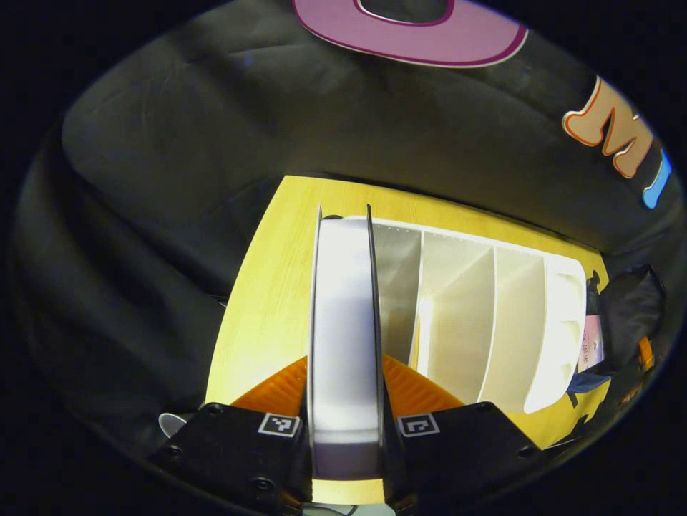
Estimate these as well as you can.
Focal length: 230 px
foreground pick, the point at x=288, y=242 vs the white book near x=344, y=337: the white book near x=344, y=337
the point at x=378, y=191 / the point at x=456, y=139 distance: 21.1 centimeters
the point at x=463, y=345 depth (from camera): 22.8 centimeters
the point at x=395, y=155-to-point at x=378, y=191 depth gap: 12.5 centimeters
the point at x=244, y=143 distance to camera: 30.3 centimeters
